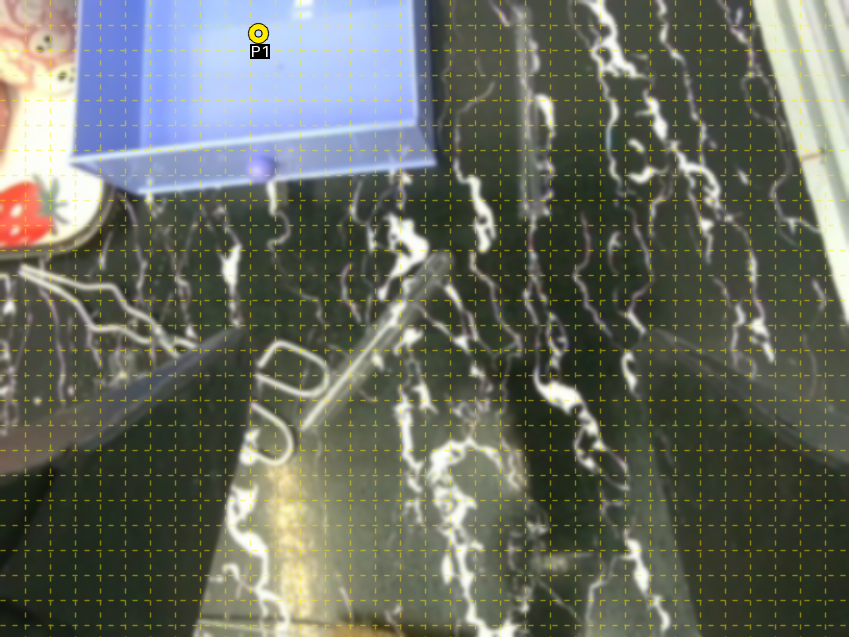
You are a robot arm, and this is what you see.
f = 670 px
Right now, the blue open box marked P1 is 40.9 cm from the gripper tips.
